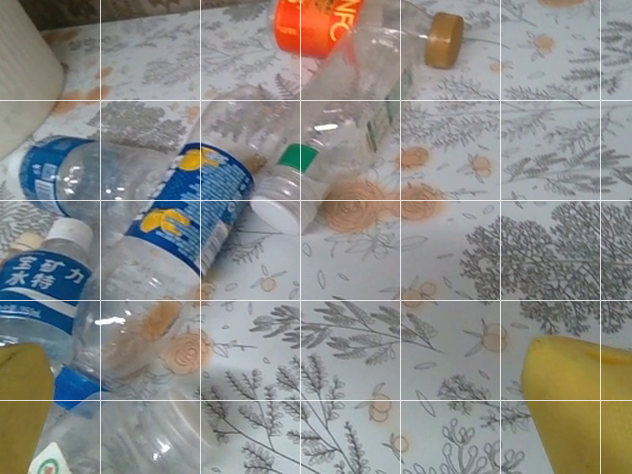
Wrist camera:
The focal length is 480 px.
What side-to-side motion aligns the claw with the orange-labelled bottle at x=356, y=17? right: 60 millimeters
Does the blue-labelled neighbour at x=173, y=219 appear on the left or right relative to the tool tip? left
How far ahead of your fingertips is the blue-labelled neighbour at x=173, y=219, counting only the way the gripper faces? about 180 millimeters
